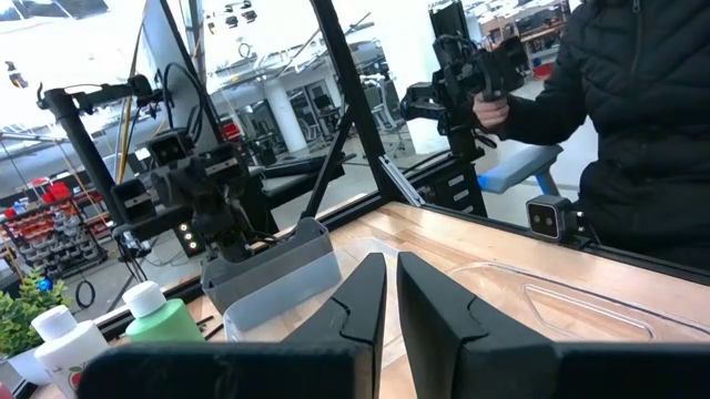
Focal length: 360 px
> To put the white bottle at [58, 350] at the image centre by sliding the object itself, should it move right or left?
1) right
2) left
1) right
> If the gripper must avoid moving toward the white bottle at [58, 350], should it shift right or left in the camera image?
1) left
2) right
2) right
